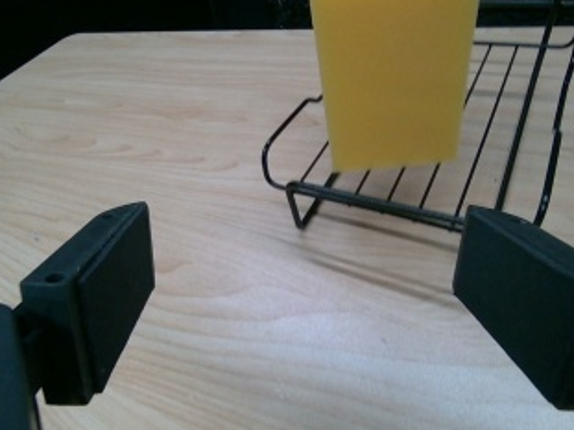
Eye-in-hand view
> Okay, the spot at pixel (432,362) versus the spot at pixel (198,152): which one's closer to the camera?
A. the spot at pixel (432,362)
B. the spot at pixel (198,152)
A
> Give the depth of the sponge seen at (392,74) relative to the camera.
A. 31.0 cm
B. 19.0 cm
B
> What's the distance from my viewpoint to the spot at pixel (552,275)?
A. 23.2 cm
B. 7.3 cm
C. 13.0 cm
B
